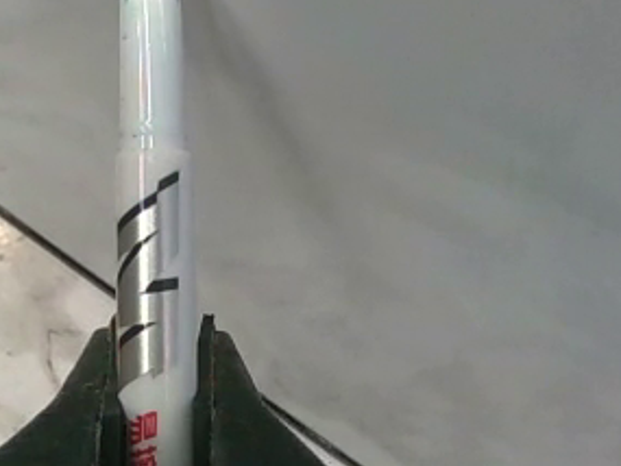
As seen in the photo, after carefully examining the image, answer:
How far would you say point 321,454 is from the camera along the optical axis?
0.268 meters

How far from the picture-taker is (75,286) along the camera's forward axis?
0.886ft

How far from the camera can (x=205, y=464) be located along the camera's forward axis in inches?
3.51

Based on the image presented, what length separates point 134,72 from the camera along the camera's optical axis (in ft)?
0.347

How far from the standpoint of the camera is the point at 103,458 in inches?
3.47

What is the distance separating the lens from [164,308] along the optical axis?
4.06 inches

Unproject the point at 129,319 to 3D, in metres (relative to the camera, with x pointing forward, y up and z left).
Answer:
(0.103, -0.011, 0.022)

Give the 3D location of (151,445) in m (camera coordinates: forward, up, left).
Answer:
(0.095, -0.024, 0.018)

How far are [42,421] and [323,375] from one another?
0.168m

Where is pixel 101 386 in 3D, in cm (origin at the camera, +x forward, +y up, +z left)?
(11.2, -2.1, 2.8)

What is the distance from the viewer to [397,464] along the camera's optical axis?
265mm

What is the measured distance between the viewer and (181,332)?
104mm

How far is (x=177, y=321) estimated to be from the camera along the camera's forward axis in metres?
0.104
